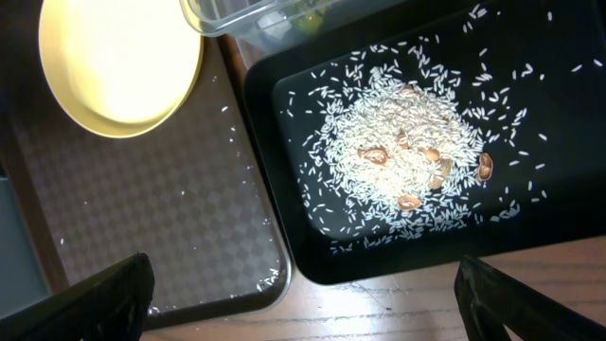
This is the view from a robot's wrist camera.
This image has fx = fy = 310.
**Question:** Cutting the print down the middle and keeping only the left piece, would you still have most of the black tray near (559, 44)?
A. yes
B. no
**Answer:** B.

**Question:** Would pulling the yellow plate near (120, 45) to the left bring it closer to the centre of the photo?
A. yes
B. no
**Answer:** B.

